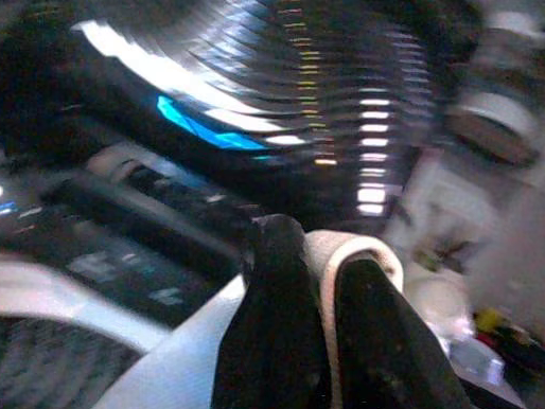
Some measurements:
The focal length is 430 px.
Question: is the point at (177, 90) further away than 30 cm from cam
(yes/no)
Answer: Yes.

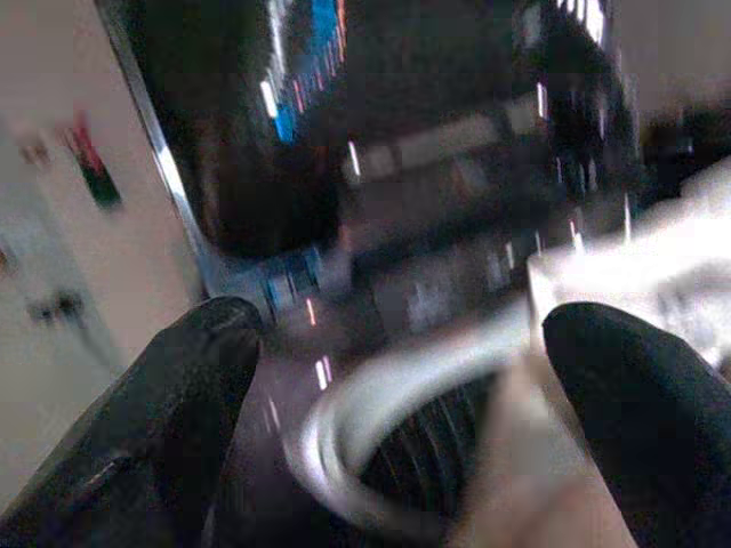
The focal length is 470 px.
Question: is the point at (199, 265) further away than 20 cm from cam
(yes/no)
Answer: Yes.

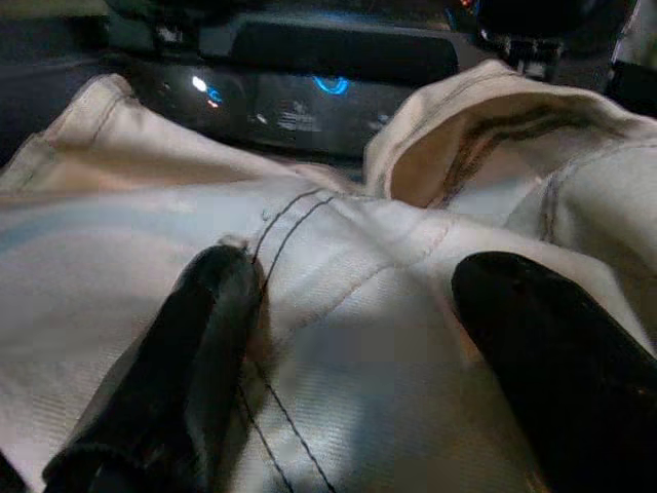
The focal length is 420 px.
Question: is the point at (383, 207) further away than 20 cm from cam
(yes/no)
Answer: No.

